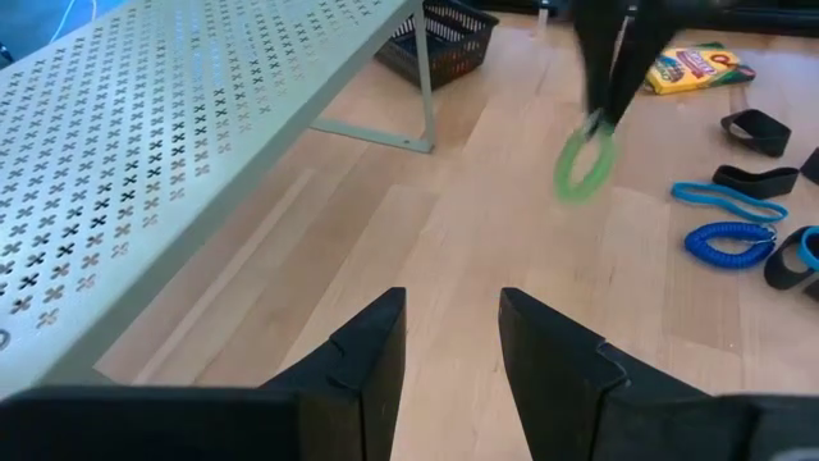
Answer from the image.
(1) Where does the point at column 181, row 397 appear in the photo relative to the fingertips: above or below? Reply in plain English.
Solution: The point at column 181, row 397 appears below the fingertips in the photo.
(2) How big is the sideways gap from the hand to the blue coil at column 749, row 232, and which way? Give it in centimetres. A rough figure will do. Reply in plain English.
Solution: I'd say 24 cm right.
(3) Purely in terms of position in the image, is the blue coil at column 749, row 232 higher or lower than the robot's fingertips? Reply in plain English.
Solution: In the image, the blue coil at column 749, row 232 appears higher than the robot's fingertips.
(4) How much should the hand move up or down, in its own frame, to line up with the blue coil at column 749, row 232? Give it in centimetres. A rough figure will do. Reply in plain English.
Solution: It's 5 cm down in the gripper's frame.
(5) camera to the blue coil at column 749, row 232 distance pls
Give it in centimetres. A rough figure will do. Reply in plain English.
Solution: I'd estimate 31 cm.
